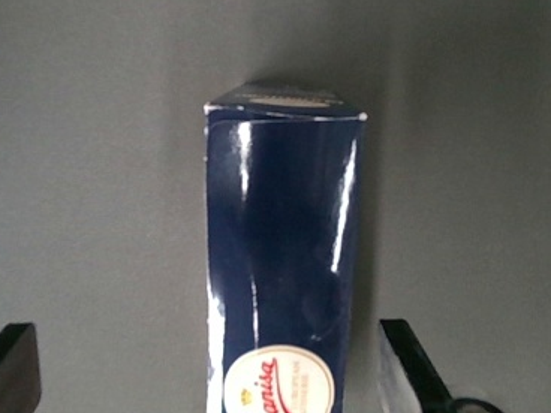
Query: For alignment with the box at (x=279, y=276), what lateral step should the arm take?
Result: right: 21 mm
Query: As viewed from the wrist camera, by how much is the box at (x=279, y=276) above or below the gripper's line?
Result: up: 17 mm
